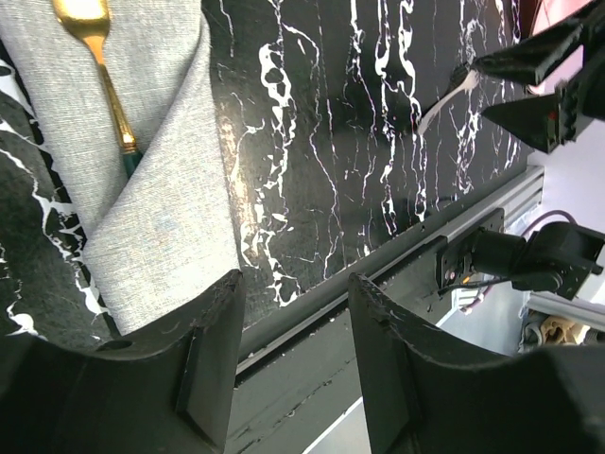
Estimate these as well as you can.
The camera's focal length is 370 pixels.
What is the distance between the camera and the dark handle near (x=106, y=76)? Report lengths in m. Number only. 0.182
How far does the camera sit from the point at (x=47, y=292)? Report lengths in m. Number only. 0.197
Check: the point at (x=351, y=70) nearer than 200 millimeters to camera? No
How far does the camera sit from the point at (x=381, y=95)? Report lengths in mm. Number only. 351
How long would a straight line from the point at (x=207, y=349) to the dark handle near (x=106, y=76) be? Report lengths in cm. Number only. 16.2
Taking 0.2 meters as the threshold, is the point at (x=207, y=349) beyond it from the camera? No
